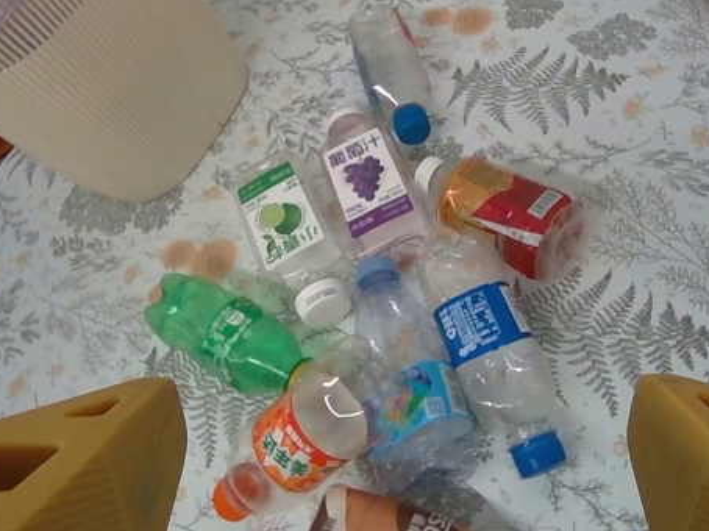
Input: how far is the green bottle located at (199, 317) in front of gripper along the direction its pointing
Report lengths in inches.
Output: 11.4 in
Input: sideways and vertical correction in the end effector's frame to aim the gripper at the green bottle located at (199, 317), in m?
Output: Left 0.149 m and down 0.214 m
